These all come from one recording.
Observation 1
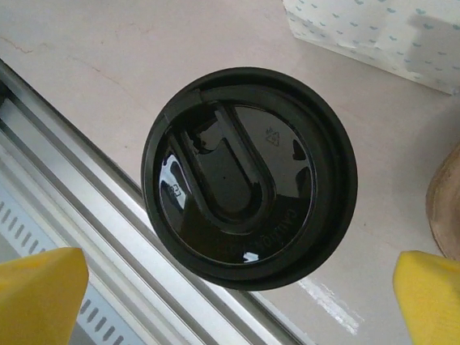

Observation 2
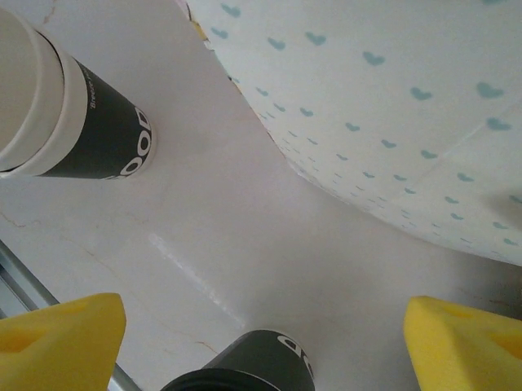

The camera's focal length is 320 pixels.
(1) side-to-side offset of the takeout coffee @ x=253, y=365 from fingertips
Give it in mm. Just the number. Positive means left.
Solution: 5
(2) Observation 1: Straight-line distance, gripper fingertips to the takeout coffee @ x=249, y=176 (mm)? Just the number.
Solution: 31
